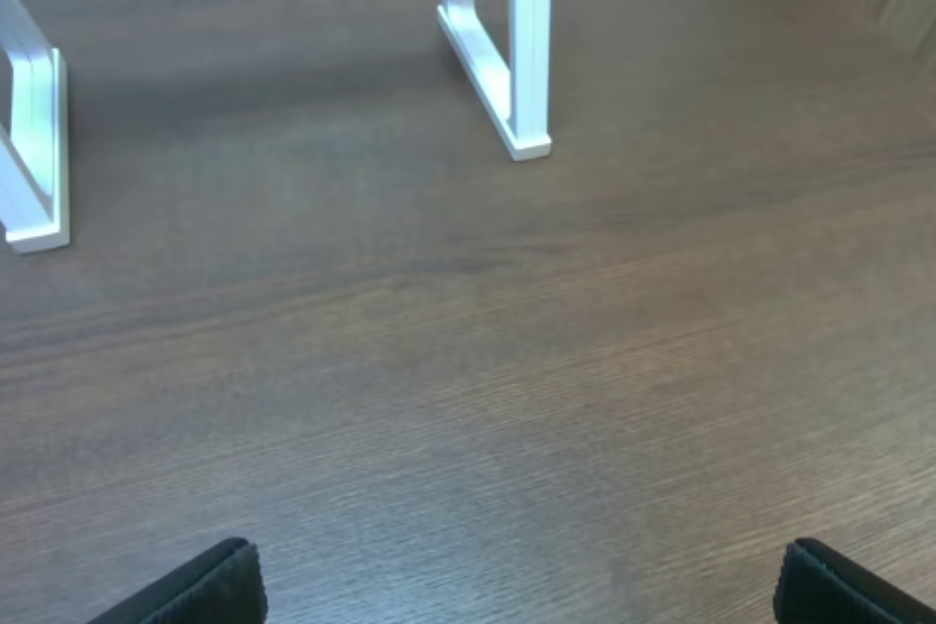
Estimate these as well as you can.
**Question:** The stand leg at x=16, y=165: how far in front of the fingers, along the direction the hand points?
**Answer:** Roughly 0.244 meters.

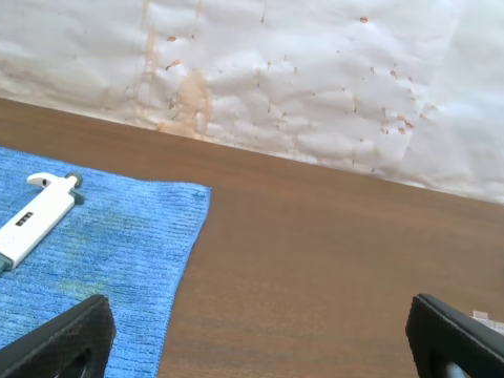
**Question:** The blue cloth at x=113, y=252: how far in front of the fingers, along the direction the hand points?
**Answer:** Roughly 0.192 meters.

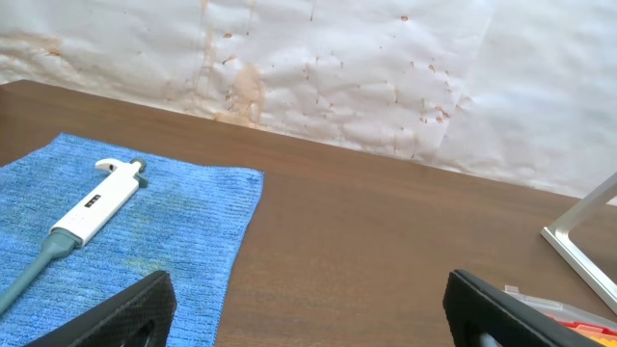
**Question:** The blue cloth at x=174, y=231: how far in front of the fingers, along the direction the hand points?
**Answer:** Roughly 0.192 meters.

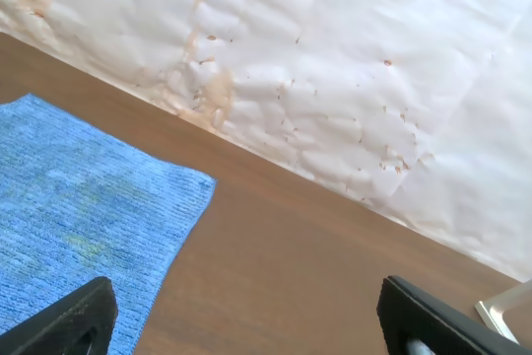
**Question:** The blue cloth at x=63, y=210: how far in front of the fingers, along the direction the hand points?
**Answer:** Roughly 0.185 meters.

